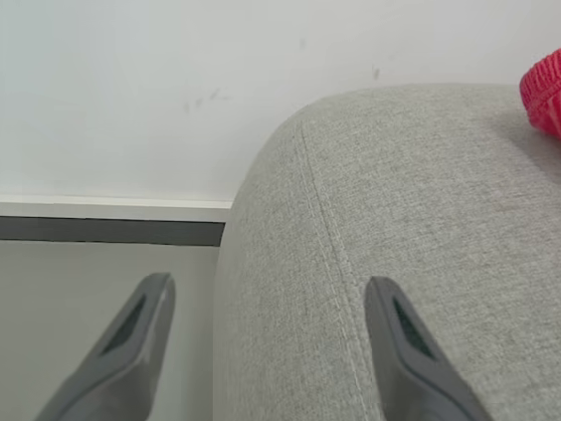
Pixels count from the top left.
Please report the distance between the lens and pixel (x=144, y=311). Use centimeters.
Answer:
Around 9.4 cm.
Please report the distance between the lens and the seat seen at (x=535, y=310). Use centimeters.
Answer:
Around 14.8 cm.
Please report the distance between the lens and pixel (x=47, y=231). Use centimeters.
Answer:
Around 63.2 cm.
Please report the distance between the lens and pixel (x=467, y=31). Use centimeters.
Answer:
Around 53.5 cm.
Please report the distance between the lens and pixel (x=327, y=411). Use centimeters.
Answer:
Around 14.9 cm.
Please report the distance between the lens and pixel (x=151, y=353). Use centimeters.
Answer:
Around 8.7 cm.
